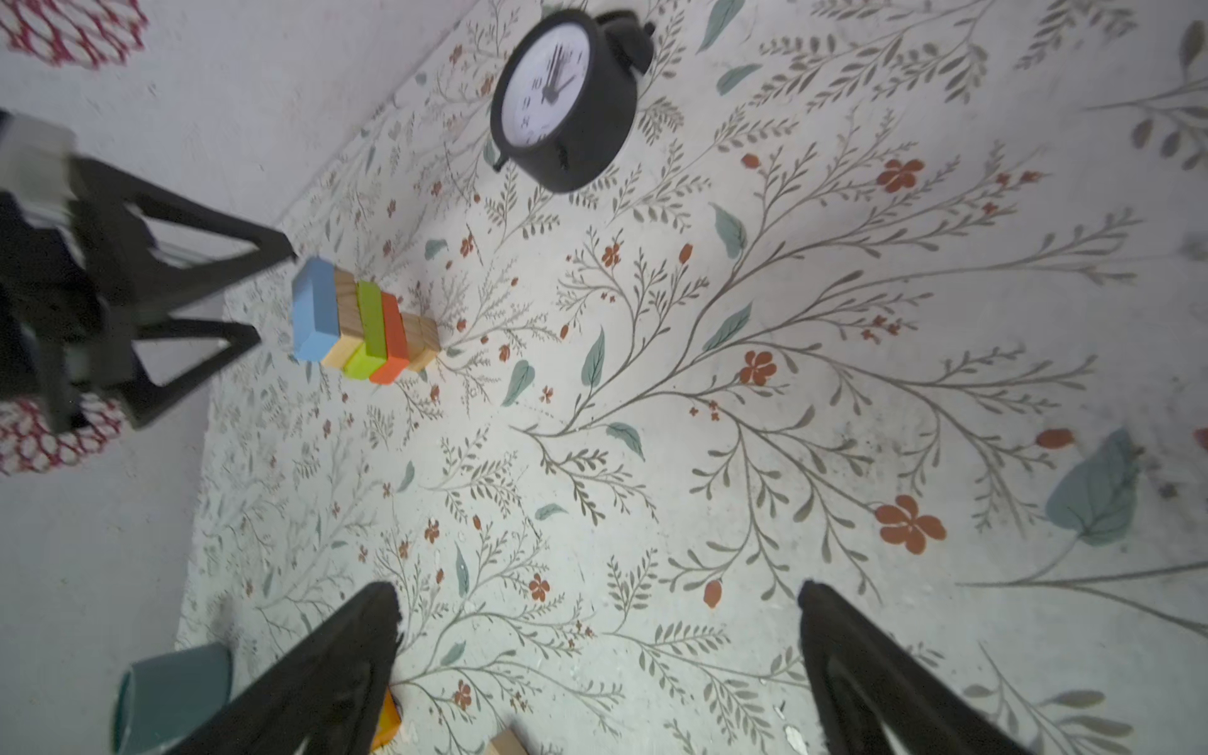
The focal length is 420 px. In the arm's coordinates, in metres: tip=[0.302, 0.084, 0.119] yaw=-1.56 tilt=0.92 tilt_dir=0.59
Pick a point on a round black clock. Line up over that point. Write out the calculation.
Round black clock: at (562, 98)
Where the gripper would land: (745, 550)
Gap right in the image ≈ -0.074 m
Gap up in the image ≈ 0.235 m
Image right, in the arm's axes = (cos(yaw), sin(yaw)) = (cos(-1.56), sin(-1.56)) = (0.011, -1.000)
Image up, in the arm's axes = (-sin(yaw), cos(yaw)) = (1.000, 0.011)
Move = gap right × image right + gap up × image up = -0.074 × (0.011, -1.000) + 0.235 × (1.000, 0.011) = (0.234, 0.077) m
Goal = tip + move = (0.302, 0.084) + (0.234, 0.077) = (0.536, 0.161) m
Distance to move = √(0.234² + 0.077²) = 0.246 m
Lined up already (within 0.02 m)? 0.246 ≥ 0.02, so no
